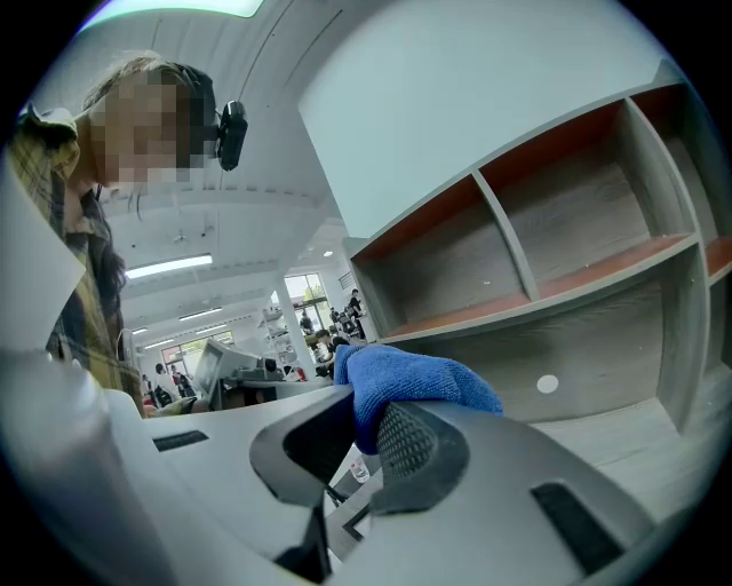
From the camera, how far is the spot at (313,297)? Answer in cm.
~381.2 centimeters
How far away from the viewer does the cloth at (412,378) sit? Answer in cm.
~8.7 centimeters
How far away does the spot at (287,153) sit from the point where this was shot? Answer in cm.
~138.6 centimeters
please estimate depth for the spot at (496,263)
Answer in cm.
~30.3 centimeters
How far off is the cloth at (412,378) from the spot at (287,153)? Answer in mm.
~2148 millimeters
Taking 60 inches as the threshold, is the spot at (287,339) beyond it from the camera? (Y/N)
Y
